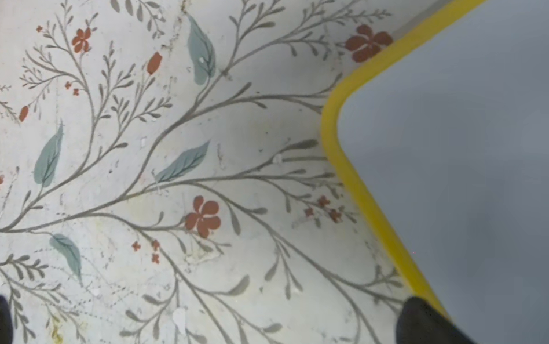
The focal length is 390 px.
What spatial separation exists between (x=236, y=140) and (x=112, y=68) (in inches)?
2.89

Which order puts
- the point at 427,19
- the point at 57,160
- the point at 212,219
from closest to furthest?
the point at 427,19 < the point at 212,219 < the point at 57,160

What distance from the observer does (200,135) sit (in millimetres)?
165

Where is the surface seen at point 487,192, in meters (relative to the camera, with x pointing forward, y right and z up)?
(0.140, 0.066, -0.004)

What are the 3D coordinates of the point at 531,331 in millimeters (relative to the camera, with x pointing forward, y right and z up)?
(138, 73, -41)

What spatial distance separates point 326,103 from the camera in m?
0.149

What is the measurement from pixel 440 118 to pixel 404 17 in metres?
0.036

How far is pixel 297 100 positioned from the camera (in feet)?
0.508

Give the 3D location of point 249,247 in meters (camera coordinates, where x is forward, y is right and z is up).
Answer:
(0.160, -0.011, -0.026)

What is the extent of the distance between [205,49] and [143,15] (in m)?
0.039

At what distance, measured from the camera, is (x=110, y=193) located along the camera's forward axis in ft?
0.580

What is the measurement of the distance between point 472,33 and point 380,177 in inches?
2.17

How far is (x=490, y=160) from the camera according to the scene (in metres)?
0.140

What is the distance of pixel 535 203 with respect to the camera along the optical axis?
137 mm

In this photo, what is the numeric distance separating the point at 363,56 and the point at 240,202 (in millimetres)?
71

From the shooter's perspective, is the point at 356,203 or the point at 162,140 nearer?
the point at 356,203

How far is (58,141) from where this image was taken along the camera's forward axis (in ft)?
0.607

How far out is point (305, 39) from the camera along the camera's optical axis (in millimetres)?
154

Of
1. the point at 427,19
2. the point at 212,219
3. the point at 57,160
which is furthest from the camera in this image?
the point at 57,160

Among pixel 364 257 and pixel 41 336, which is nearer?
pixel 364 257

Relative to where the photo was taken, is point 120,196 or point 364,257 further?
point 120,196

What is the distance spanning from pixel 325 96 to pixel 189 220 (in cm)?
7.3

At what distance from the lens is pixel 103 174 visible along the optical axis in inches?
6.98
